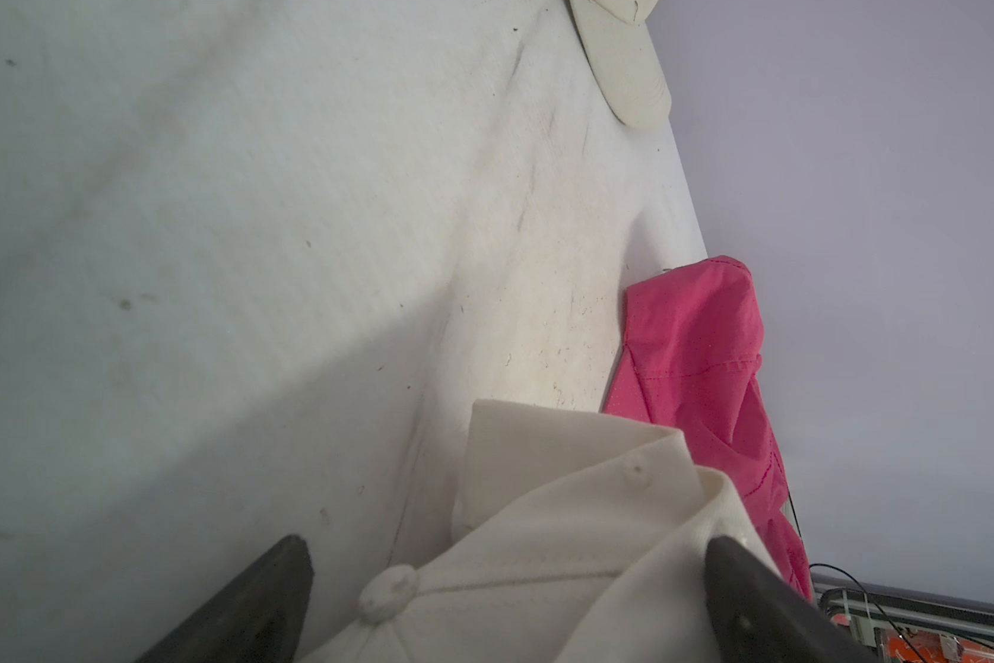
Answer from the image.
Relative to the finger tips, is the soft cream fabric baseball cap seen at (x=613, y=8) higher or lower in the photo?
higher
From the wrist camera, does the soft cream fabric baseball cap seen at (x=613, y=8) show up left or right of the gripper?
right
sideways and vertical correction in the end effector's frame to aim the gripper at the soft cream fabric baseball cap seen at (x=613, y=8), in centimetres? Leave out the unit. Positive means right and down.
[7.6, -15.6]
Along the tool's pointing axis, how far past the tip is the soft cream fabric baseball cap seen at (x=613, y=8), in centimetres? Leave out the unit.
30.5
